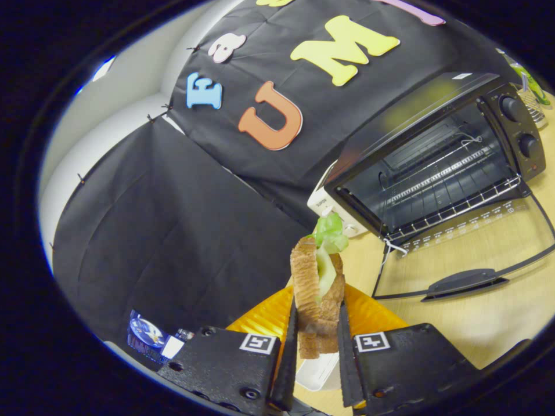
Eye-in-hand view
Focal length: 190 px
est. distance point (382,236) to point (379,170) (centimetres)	19.9
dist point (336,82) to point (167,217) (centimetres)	90.1
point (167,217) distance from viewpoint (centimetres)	74.0
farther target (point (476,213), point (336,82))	point (336,82)
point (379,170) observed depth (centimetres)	37.7
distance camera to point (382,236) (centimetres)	27.2
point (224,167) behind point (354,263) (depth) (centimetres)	60.1
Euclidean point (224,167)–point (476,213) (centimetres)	104.2
